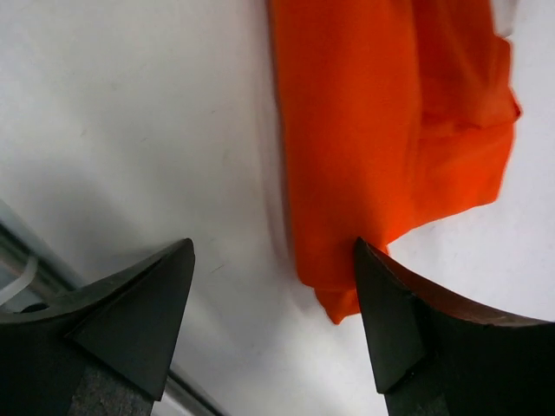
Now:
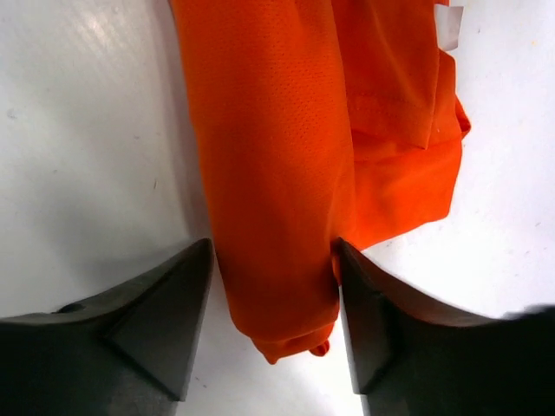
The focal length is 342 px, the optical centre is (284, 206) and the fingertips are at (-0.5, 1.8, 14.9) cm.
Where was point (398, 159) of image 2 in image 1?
[454, 140]
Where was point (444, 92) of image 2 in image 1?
[499, 75]
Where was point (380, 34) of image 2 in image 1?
[447, 23]
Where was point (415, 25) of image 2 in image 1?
[475, 12]
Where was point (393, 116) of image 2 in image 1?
[453, 97]
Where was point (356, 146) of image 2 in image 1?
[422, 125]
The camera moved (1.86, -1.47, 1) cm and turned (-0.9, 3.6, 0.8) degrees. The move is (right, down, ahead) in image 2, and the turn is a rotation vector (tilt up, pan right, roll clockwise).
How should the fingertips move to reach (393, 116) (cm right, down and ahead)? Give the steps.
Match in image 1: (453, 97)
Lens distortion: small
Corrected for the turn = (453, 97) rotated by (0.9, -3.6, -0.8) degrees = (426, 92)
Shift in x = 426 - 393 = 33 px
Pixels from centre = 426 - 284 = 142 px
Depth = (focal length · move right - pixels from centre · move ahead) / shift = (342 · 1.86 - 142 · 1) / 33 = (636.12 - 142) / 33 = 494.12 / 33 = 15.0 cm
Right of the camera = (x - centre x) · depth / focal length = (393 - 284) · 15.0 / 342 = 4.8 cm
Down from the camera = (y - centre y) · depth / focal length = (116 - 206) · 15.0 / 342 = -3.9 cm
From the fingertips = (right, down, depth) - fingertips = (4.8, -3.9, 15.0) - (-0.5, 1.8, 14.9) = (5.3, -5.7, 0.1) cm
Between the fingers? no
